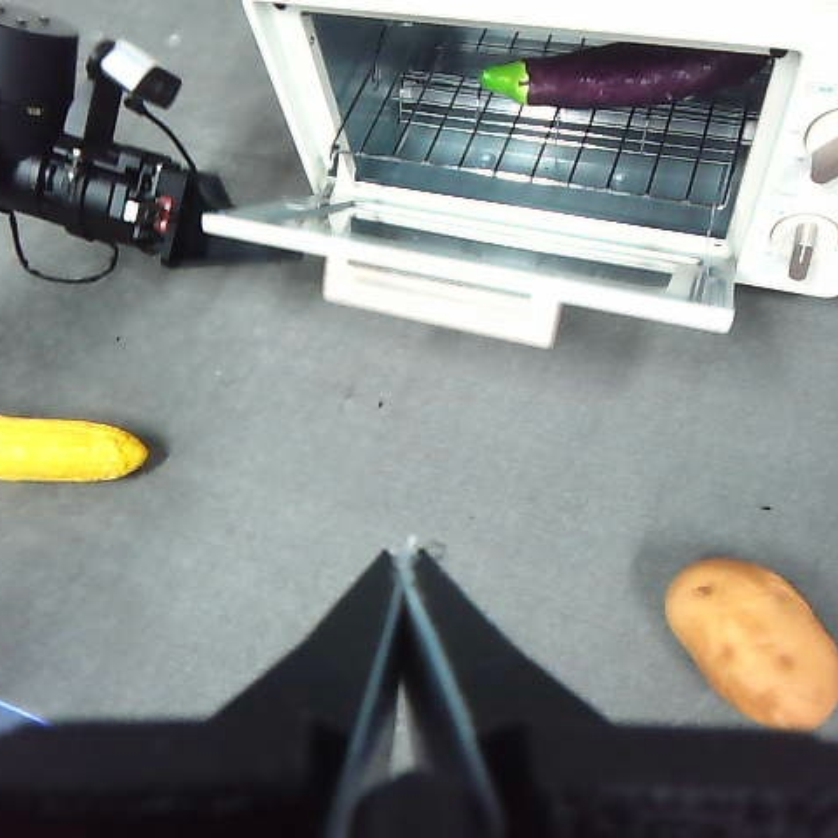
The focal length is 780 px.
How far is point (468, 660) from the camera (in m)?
0.092
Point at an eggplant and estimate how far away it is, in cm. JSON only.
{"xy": [629, 74], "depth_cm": 50.2}
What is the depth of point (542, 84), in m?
0.546
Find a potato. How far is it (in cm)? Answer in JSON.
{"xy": [755, 641], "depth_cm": 38.0}
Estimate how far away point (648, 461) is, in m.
0.490
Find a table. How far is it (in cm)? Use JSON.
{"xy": [360, 473], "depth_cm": 51.5}
